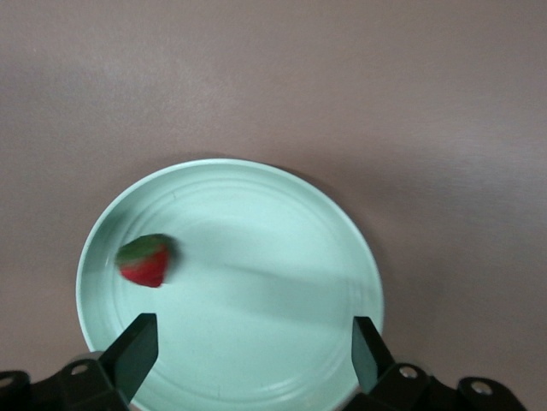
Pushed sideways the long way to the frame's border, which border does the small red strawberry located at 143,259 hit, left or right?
Right.
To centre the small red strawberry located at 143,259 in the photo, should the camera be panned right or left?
Left.
